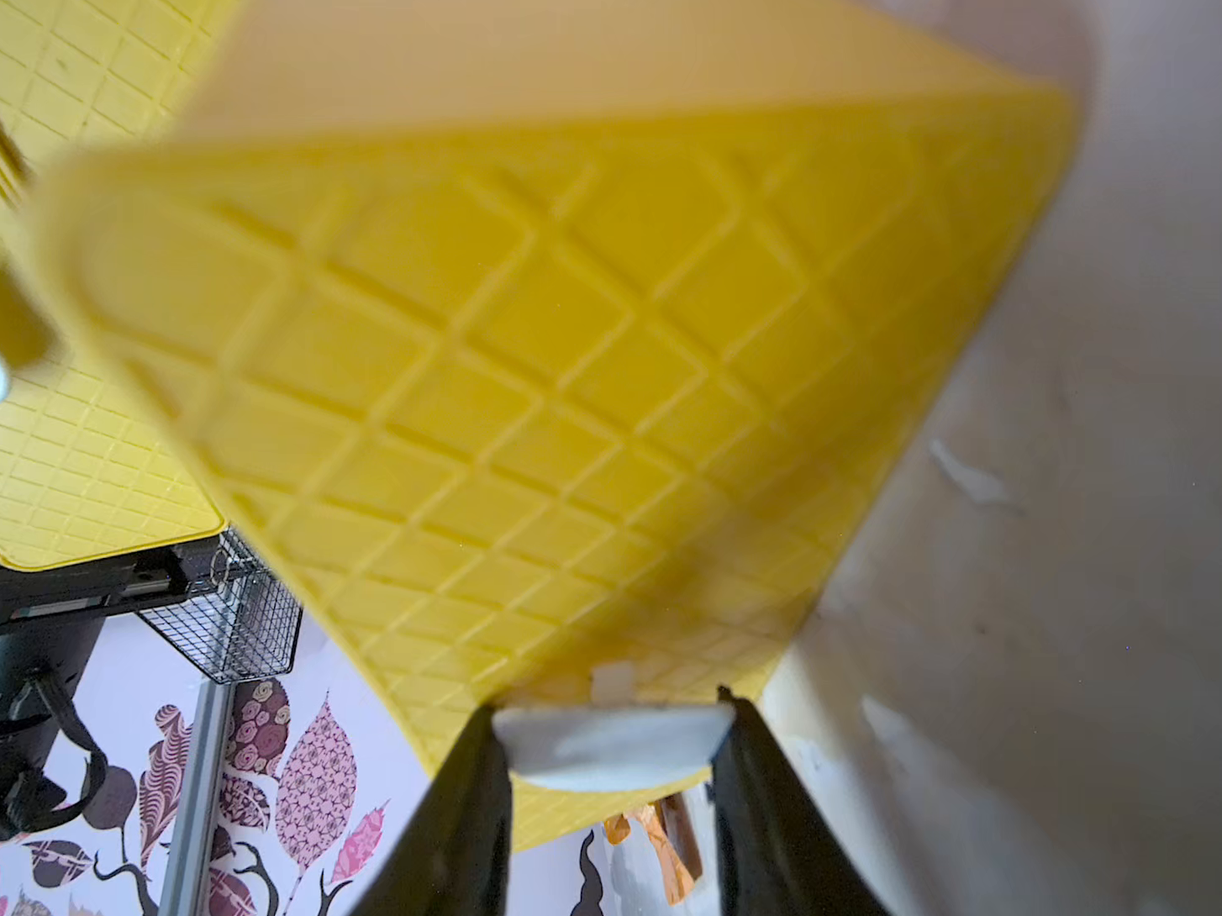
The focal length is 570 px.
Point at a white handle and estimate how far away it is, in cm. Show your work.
Location: (612, 744)
Edge pixels: (505, 752), (719, 747)
Apparent size = √((719 − 505)² + (752 − 747)²) = 214 px
True size ≈ 3.1 cm
Distance = focal length × true size ÷ apparent size = 570 × 3.1 ÷ 214 = 8.3 cm
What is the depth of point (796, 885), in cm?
6.2
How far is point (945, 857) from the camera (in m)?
0.071
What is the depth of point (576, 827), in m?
0.129
